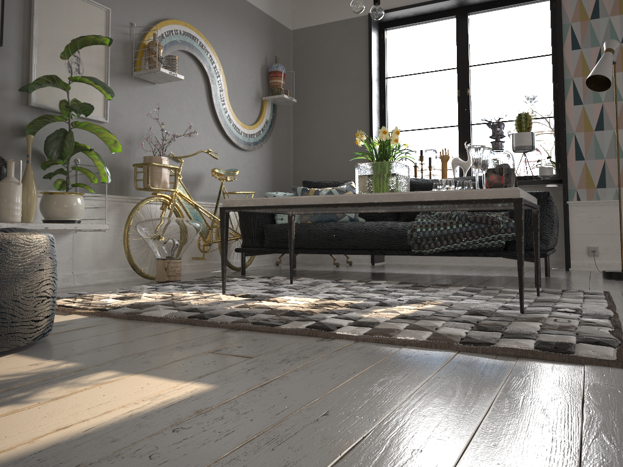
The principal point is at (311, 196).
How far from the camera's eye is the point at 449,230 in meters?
3.42

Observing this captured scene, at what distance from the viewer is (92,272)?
355 cm

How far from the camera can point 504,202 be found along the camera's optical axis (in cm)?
212

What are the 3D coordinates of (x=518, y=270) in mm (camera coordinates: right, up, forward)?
(802, -287, 2085)

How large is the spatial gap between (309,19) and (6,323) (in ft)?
17.0

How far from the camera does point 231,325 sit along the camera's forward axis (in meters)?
1.88

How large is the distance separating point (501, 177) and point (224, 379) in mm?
1859

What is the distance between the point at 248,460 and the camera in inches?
31.3

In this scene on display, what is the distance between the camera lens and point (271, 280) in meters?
3.51

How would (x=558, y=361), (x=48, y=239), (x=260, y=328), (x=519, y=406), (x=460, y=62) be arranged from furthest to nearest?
(x=460, y=62), (x=260, y=328), (x=48, y=239), (x=558, y=361), (x=519, y=406)

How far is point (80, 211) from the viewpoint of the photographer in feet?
10.4

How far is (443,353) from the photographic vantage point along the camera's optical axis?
1.48 meters

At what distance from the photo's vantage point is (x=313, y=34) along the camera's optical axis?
596cm

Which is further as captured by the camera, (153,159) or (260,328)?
(153,159)

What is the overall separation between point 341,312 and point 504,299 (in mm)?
887

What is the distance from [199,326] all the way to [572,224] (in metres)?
3.81

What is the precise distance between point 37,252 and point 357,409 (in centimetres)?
107

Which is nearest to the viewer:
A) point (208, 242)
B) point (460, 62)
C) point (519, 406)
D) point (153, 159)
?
point (519, 406)

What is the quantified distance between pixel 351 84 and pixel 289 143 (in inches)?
36.8

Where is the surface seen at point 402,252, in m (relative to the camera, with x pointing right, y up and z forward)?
(0.61, -0.37, 3.60)

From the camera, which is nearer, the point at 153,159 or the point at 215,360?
the point at 215,360

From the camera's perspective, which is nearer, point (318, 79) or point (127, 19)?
point (127, 19)

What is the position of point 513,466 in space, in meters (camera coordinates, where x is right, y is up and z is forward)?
(0.29, -0.38, 0.77)
